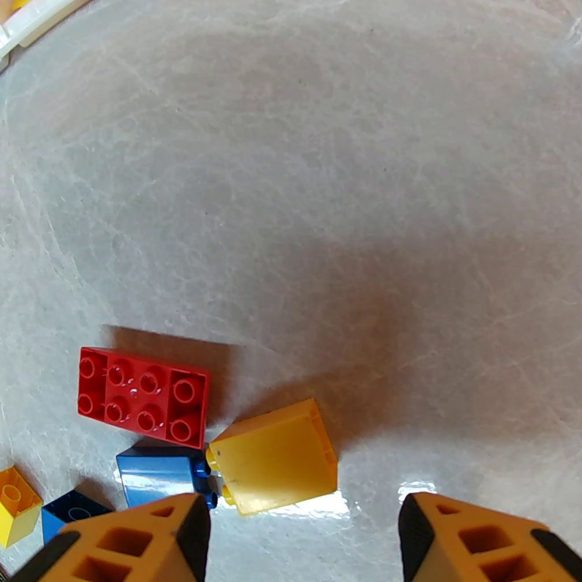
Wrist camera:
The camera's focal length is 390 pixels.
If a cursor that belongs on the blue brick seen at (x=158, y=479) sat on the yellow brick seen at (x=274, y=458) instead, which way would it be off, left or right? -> right
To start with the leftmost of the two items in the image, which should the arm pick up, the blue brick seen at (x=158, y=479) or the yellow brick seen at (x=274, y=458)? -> the blue brick
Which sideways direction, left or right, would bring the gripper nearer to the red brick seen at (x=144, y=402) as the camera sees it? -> left
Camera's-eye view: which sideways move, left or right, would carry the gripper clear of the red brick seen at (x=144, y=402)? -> right
